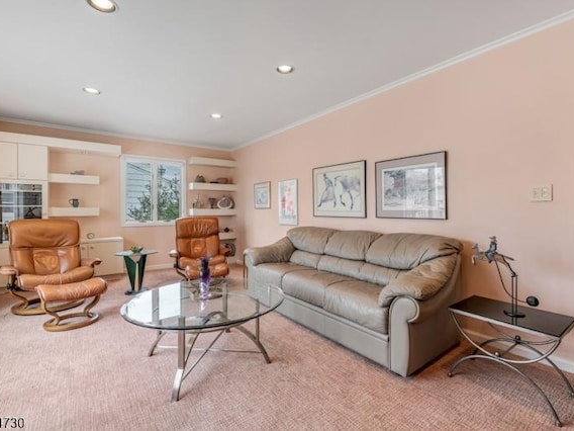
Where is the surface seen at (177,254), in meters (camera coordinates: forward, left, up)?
(4.15, 1.55, -0.55)

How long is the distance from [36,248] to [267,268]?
2788 millimetres

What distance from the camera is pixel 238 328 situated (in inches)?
95.7

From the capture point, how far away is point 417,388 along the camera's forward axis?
193cm

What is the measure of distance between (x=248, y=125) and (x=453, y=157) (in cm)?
319

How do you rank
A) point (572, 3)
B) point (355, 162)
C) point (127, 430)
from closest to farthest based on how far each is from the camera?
point (127, 430) → point (572, 3) → point (355, 162)

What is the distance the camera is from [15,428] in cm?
164

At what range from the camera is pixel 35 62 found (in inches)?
108

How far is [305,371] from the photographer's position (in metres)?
2.15

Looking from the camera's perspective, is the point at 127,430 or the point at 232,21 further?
the point at 232,21

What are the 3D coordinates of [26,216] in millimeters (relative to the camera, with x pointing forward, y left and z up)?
(4328, 3794, -7)

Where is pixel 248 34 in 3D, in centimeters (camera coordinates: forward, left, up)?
(229, 30, 142)

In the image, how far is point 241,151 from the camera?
621 centimetres

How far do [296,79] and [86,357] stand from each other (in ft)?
10.5

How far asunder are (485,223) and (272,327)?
7.26 ft

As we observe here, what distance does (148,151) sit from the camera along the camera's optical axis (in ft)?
18.2

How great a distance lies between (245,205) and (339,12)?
14.5 ft

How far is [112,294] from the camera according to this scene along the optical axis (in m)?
4.09

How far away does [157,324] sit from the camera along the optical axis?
200 centimetres

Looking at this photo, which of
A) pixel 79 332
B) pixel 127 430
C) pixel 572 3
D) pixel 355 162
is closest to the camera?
pixel 127 430

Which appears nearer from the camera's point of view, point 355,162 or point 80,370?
point 80,370

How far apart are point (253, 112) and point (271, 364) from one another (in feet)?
10.7

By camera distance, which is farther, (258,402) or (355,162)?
(355,162)
